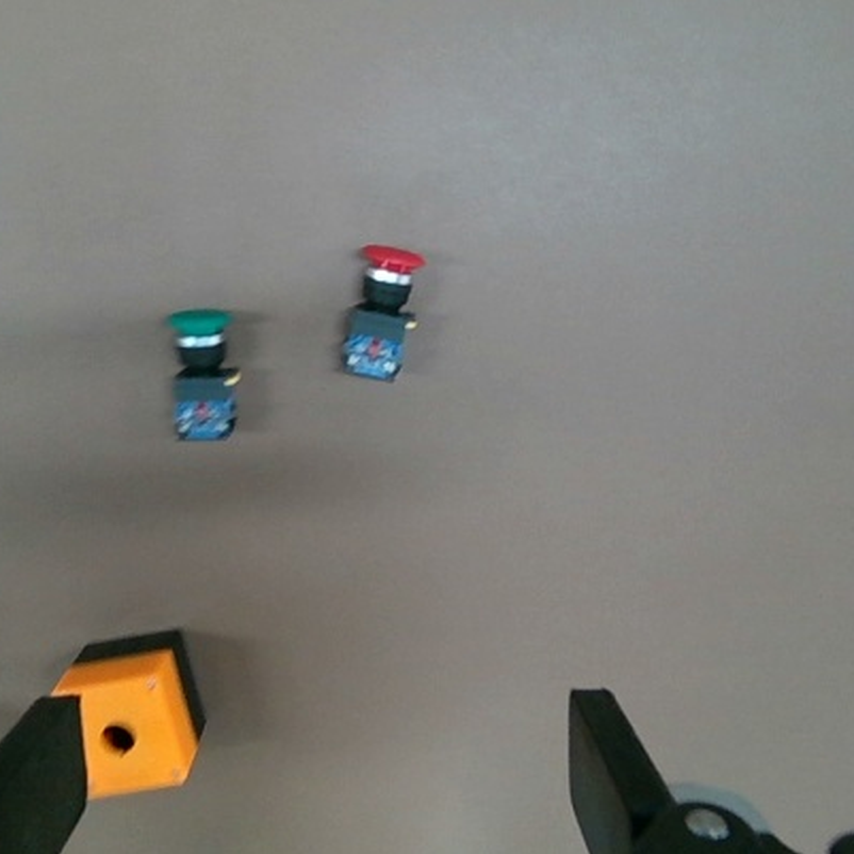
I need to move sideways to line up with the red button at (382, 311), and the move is 14 millimeters right.
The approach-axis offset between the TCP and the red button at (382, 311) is 357 millimeters.
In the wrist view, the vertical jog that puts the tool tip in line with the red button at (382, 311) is 77 millimeters up.
